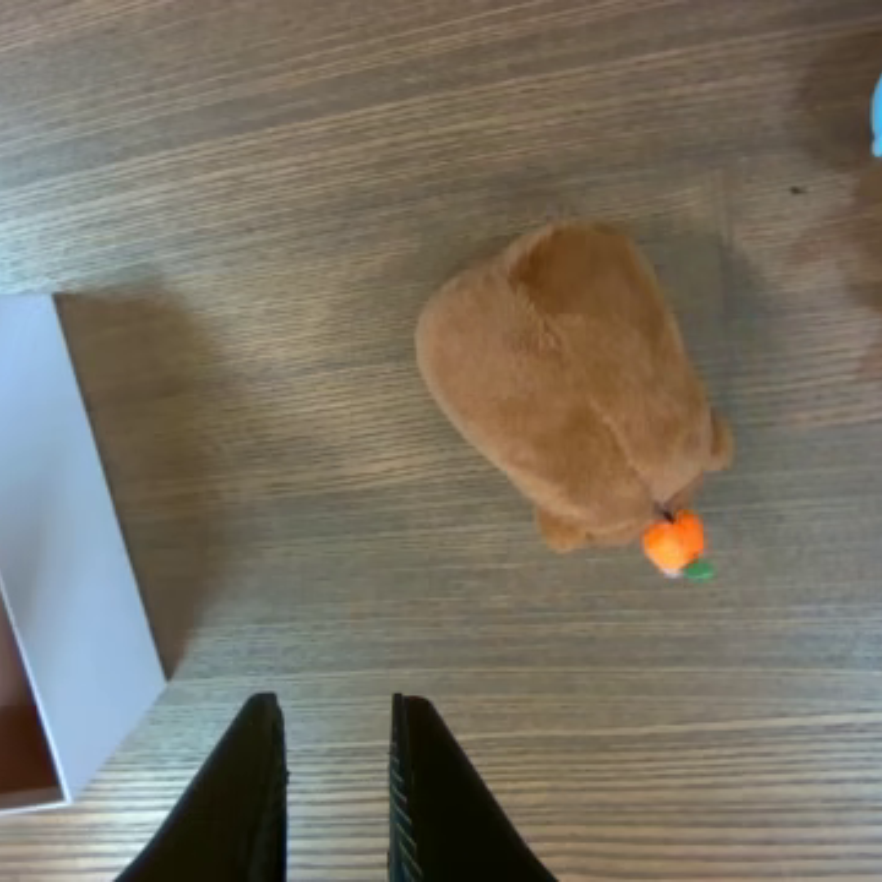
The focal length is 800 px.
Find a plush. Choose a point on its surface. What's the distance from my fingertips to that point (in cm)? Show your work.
Where the fingertips would meet: pixel (341, 730), depth ≈ 9.5 cm
Plush: pixel (559, 376), depth ≈ 23.3 cm
Ahead = object depth - fingertip depth = 23.3 - 9.5 = 13.8 cm
Right of the fingertips ≈ 6.4 cm
Down from the fingertips ≈ -5.3 cm
Distance = sqrt(ahead^2 + right^2 + down^2) = sqrt(13.8^2 + 6.4^2 + (-5.3)^2) = 16.1 cm
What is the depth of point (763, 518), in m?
0.312
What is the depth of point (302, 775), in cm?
37.2
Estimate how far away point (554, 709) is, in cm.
34.3
